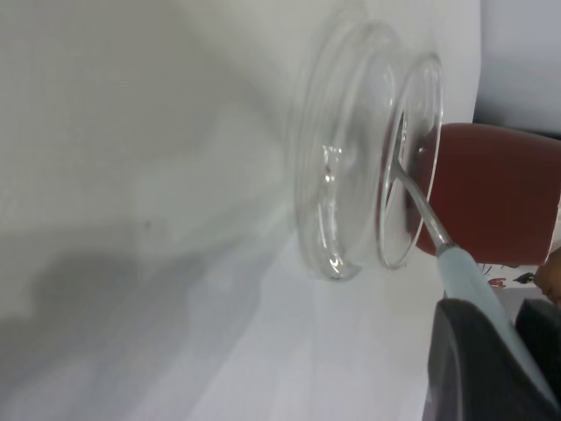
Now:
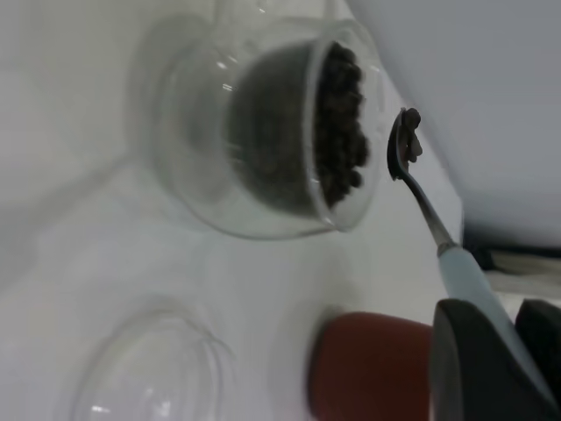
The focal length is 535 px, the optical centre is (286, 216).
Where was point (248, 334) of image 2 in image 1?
[387, 106]
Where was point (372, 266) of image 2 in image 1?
[445, 89]
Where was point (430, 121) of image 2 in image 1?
out of view
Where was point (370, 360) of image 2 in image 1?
[487, 162]
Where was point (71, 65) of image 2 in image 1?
out of view
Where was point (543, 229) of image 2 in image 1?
[542, 105]
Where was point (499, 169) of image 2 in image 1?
[534, 22]
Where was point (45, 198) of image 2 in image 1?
out of view
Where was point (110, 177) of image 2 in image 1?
out of view
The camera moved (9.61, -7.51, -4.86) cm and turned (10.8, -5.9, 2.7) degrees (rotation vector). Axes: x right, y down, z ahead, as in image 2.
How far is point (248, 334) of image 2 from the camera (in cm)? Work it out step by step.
Same point in image 1: (387, 106)
Lens distortion: small
Corrected for the turn = (387, 106) rotated by (-10.8, 5.9, -2.7) degrees = (440, 201)
Parallax in x = 440 − 248 = 192 px
Pixels from centre = 440 − 286 = 154 px
Depth = (focal length × move right − pixels from centre × move ahead) ÷ parallax = (535 × 9.61 − 154 × (-4.86)) ÷ 192 = (5141.35 − (-748.44)) ÷ 192 = 5889.79 ÷ 192 = 30.7 cm
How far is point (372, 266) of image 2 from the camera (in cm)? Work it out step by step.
Same point in image 1: (445, 89)
Lens distortion: small
Corrected for the turn = (445, 89) rotated by (-10.8, 5.9, -2.7) degrees = (498, 181)
Parallax in x = 498 − 372 = 126 px
Pixels from centre = 498 − 286 = 212 px
Depth = (focal length × move right − pixels from centre × move ahead) ÷ parallax = (535 × 9.61 − 212 × (-4.86)) ÷ 126 = (5141.35 − (-1030.32)) ÷ 126 = 6171.67 ÷ 126 = 49.0 cm
